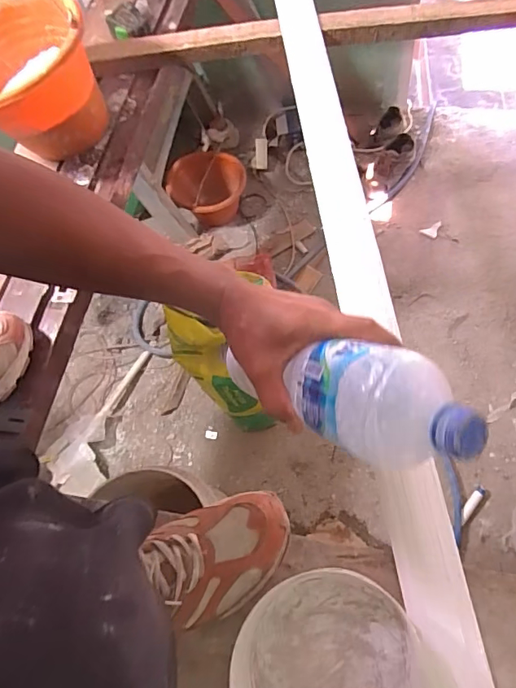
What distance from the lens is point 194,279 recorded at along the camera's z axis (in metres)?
0.398

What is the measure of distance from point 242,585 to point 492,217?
60.55 inches

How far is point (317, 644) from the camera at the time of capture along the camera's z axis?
48.8 centimetres

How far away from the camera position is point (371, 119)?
5.937 feet

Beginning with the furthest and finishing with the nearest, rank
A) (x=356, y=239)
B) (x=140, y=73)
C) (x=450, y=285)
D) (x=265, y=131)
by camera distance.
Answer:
(x=265, y=131), (x=450, y=285), (x=140, y=73), (x=356, y=239)

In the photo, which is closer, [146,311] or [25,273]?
[25,273]

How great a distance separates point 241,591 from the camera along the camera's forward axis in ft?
1.611

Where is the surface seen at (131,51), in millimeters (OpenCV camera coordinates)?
(-235, -576, 947)

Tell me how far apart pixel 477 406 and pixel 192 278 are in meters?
1.201

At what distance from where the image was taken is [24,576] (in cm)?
13.3

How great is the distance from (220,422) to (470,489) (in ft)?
2.491

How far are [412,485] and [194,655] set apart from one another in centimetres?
29.4

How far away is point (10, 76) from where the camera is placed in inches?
35.62

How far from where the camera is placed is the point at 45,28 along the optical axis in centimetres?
84.2

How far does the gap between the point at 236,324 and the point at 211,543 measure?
0.243 meters

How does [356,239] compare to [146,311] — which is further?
[146,311]

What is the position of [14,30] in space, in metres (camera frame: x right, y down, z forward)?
(-0.397, -0.531, 0.847)

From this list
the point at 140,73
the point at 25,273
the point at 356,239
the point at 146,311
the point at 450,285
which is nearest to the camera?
the point at 25,273

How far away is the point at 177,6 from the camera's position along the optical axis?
1.044 metres

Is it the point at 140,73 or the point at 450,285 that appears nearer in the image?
the point at 140,73

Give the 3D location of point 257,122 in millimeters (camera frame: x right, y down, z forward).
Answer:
(19, -881, 1832)

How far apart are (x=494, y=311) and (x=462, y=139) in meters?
0.776

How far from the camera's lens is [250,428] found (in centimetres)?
141.0
